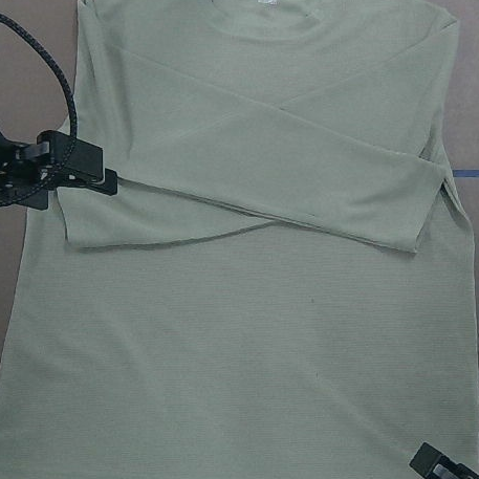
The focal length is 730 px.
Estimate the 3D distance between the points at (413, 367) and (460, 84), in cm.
37.8
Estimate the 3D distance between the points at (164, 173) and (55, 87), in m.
0.196
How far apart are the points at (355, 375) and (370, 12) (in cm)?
49.2
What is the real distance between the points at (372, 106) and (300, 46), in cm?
13.0
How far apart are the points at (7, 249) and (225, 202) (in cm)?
26.1
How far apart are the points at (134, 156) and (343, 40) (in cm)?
31.8
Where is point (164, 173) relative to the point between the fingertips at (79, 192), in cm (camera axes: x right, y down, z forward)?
4.0, -4.4, 22.6
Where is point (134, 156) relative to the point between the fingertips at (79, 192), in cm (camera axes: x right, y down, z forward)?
0.3, -6.5, 23.0
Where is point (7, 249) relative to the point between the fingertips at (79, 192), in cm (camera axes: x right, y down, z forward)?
-13.8, 4.9, 19.4
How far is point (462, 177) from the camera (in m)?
0.897
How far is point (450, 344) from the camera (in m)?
0.822
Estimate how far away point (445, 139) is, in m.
0.914
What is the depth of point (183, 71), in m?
0.943
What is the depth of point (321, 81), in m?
0.943
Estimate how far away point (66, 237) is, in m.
0.862
